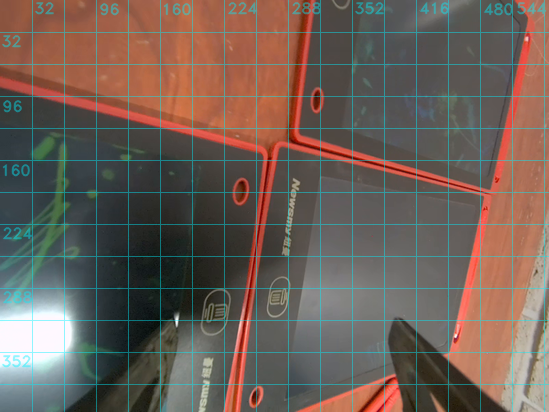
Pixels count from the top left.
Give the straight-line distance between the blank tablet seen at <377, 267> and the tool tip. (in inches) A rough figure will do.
Approximately 3 inches.
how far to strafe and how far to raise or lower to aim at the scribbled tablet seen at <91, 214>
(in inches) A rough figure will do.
Left: 3 inches and up: 2 inches.
